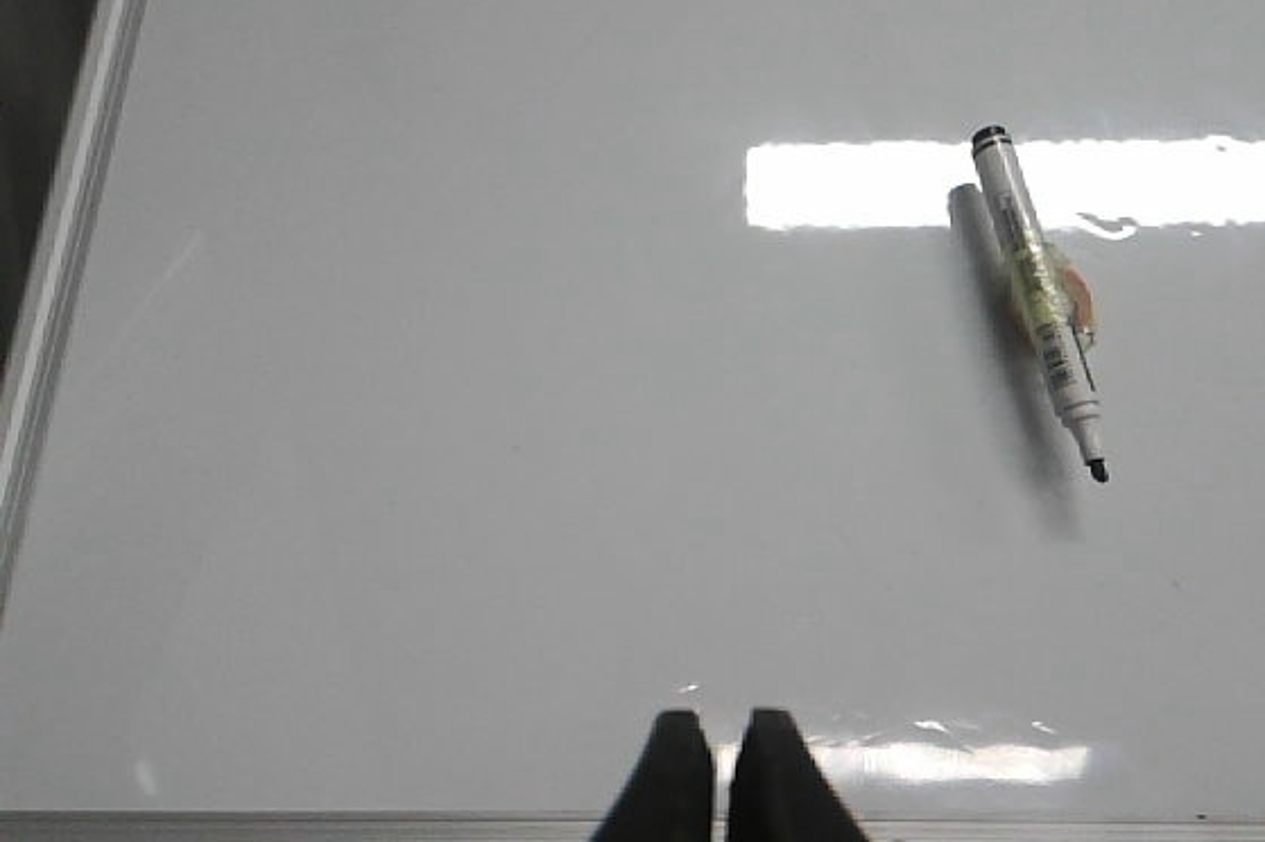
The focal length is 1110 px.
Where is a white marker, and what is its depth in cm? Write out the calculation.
Location: (1037, 293)
Edge pixels: (979, 132), (1108, 478)
Size in pixels = √((1108 - 979)² + (478 - 132)²) = 369 px
Actual size ≈ 13.5 cm
Depth = focal length · actual size / size in pixels = 1110 · 13.5 / 369 = 40.6 cm
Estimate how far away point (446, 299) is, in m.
0.397
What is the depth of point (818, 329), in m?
0.403
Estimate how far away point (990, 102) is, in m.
0.443
